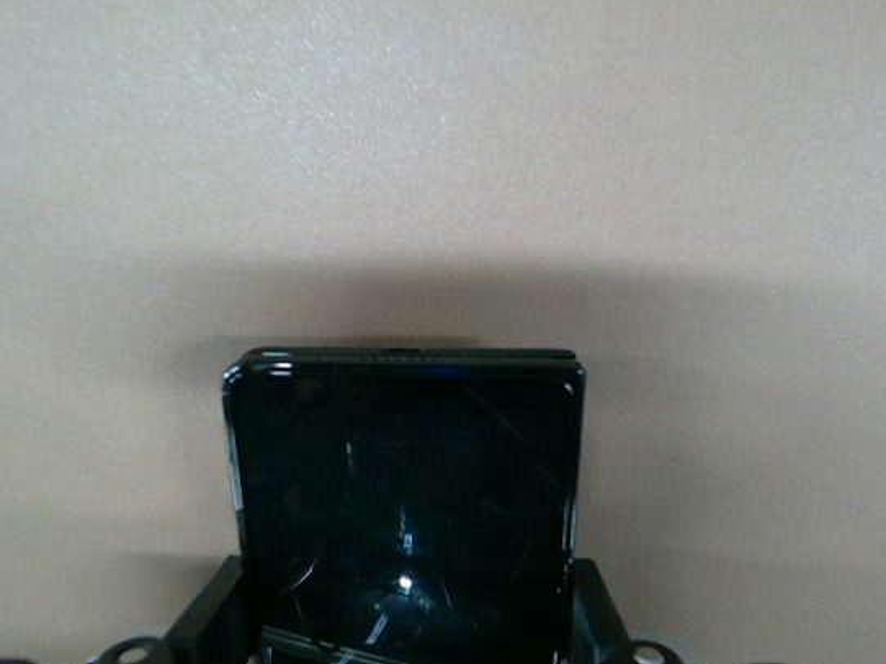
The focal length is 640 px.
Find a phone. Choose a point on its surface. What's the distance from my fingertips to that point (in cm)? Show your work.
Where the fingertips would meet: at (410, 582), depth ~ 16.4 cm
Phone: at (402, 478), depth ~ 12.7 cm
Forward = object depth - fingertip depth = 12.7 - 16.4 = -3.7 cm
Right of the fingertips ~ 0.1 cm
Down from the fingertips ~ -3.5 cm
Distance = sqrt(forward**2 + right**2 + down**2) = sqrt((-3.7)**2 + 0.1**2 + (-3.5)**2) = 5.1 cm
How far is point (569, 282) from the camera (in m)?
0.146
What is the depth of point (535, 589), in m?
0.132
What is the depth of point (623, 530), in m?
0.159
